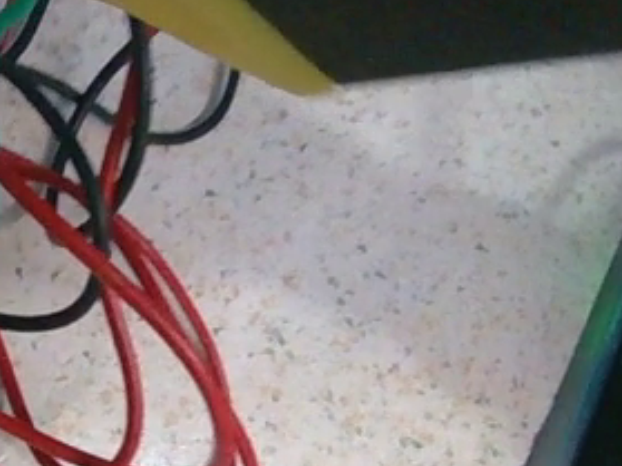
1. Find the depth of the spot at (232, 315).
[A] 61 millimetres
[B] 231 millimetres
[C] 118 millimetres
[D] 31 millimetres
B
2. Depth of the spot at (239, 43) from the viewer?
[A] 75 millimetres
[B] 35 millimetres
A
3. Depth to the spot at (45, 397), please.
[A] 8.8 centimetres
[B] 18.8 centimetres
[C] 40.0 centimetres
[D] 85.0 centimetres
B
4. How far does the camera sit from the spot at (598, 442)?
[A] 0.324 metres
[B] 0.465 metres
A
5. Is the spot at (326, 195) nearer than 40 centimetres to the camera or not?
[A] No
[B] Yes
B
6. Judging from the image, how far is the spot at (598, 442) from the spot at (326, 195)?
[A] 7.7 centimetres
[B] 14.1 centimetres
B
